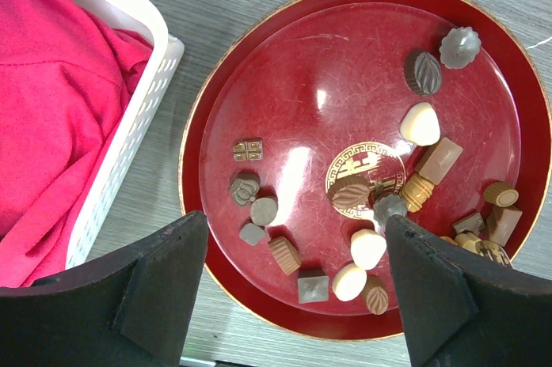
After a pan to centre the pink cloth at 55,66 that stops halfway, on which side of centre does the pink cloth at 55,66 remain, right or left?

left

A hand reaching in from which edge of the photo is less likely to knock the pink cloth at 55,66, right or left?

right

